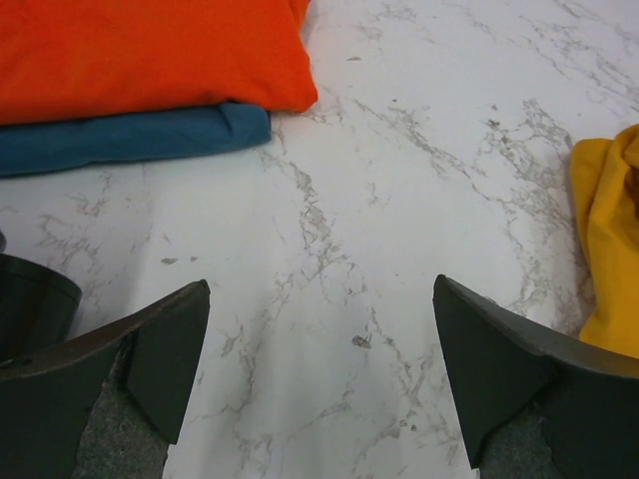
the camera and point (182, 49) less than 0.1 meters apart?
(A) Yes
(B) No
Answer: (B) No
If I'm looking through this camera, how far away is point (72, 59)?
(A) 0.247 meters
(B) 0.123 meters
(C) 0.496 meters
Answer: (A) 0.247 meters
distance point (466, 168) and point (34, 201)
(A) 0.301 meters
(B) 0.145 meters
Answer: (A) 0.301 meters
Which object has the greater depth, point (466, 168) or point (305, 36)?
(A) point (466, 168)
(B) point (305, 36)
Answer: (B) point (305, 36)
Which of the two, point (34, 201) or point (239, 329), is further from the camera?
(A) point (239, 329)
(B) point (34, 201)
Answer: (B) point (34, 201)
i need the depth for point (175, 126)
(A) 0.261 meters
(B) 0.184 meters
Answer: (A) 0.261 meters
Q: distance between point (239, 329) and point (182, 49)?
(A) 0.046 meters
(B) 0.186 meters
(C) 0.093 meters
(D) 0.023 meters
Answer: (B) 0.186 meters
